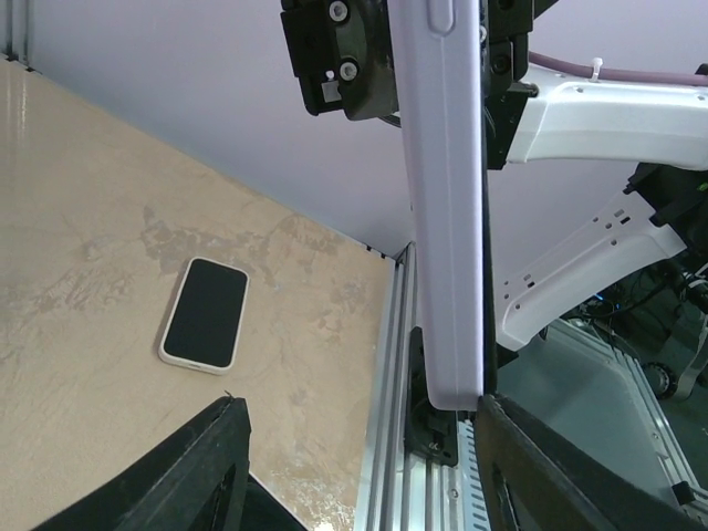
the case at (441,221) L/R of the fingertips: right
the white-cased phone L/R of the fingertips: left
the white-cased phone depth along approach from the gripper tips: 0.337 metres
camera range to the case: 0.078 metres
